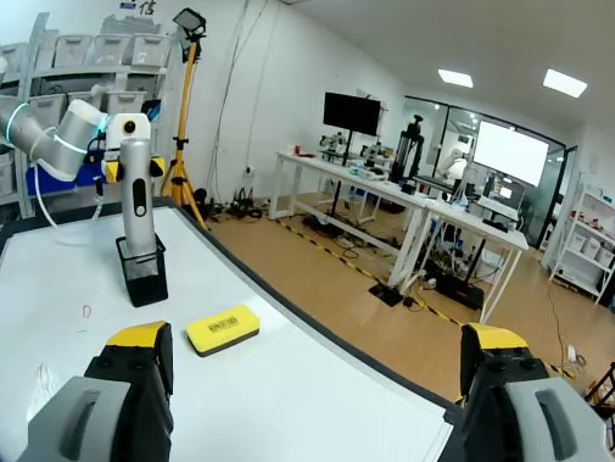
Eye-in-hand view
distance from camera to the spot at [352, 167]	2.13 metres
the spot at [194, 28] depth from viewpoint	1.24 metres
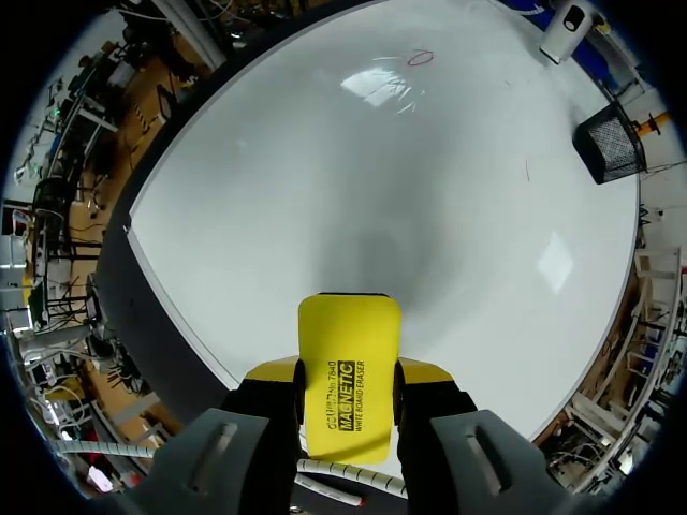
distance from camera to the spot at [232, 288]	0.17 metres
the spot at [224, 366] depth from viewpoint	0.17 metres
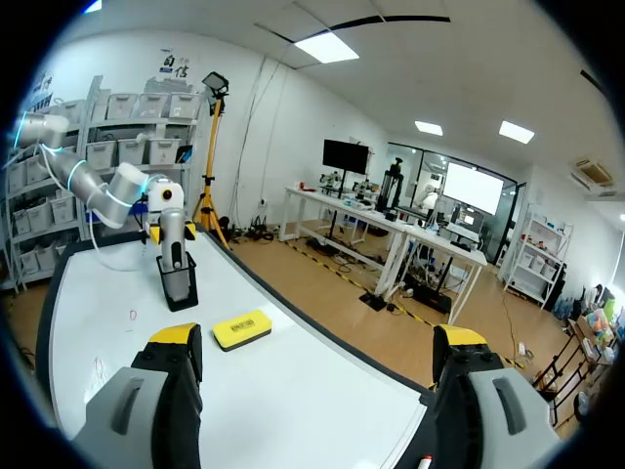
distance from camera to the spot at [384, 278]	1.88 metres
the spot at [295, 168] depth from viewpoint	3.26 metres
